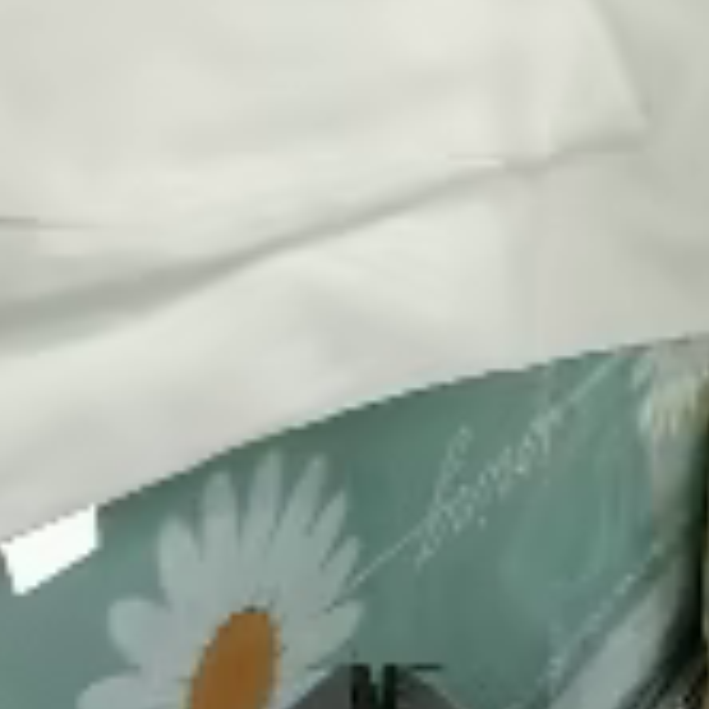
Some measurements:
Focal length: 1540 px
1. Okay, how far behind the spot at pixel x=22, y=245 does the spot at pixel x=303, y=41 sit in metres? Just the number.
0.064
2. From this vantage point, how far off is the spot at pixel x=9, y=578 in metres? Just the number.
0.306
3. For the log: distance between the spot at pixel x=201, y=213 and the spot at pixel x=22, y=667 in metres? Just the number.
0.102
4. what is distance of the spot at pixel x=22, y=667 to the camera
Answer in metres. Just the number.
0.313
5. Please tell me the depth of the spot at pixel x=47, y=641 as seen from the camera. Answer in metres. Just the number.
0.318
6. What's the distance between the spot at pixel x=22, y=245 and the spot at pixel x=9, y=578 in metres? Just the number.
0.066
